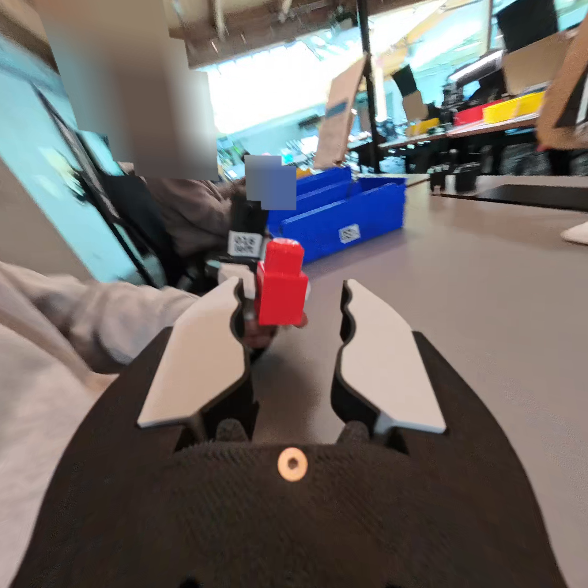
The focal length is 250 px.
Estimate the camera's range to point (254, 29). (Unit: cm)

~471.4 centimeters

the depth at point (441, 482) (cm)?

~4.9 centimeters

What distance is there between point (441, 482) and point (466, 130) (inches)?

~97.9 inches

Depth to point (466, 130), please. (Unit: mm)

~1813 millimeters

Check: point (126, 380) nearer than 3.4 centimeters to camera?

no

